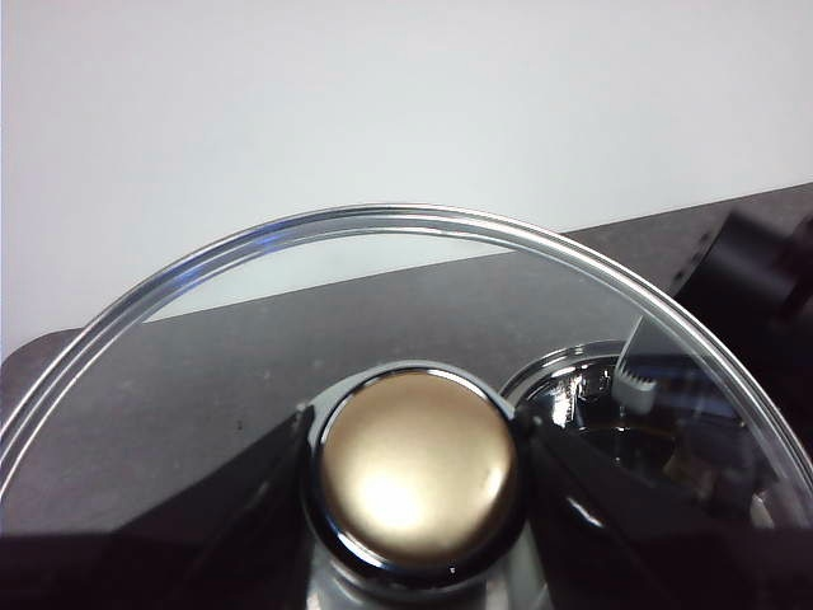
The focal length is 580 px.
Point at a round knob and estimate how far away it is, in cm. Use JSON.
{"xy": [419, 460], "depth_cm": 10.5}
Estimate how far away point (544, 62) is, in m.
0.792
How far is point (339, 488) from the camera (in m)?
0.102
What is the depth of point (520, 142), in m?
0.842
